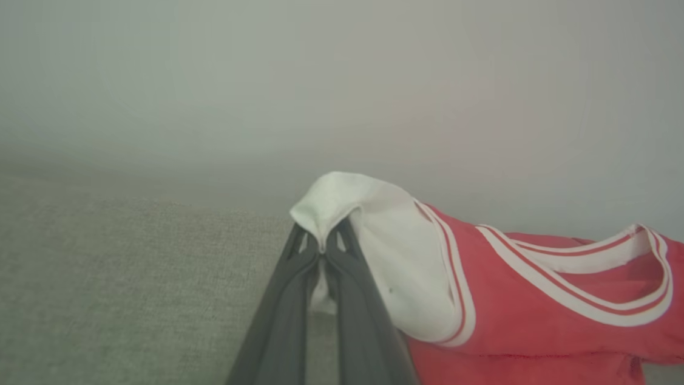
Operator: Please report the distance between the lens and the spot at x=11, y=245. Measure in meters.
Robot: 0.128 meters
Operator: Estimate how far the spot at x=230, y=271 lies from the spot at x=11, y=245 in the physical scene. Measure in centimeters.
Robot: 10.4 centimeters
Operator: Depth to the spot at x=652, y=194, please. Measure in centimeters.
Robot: 40.6 centimeters
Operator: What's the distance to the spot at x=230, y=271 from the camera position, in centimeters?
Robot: 15.9 centimeters
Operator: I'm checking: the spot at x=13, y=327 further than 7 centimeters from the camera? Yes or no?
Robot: yes
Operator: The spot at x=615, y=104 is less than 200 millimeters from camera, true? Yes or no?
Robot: no
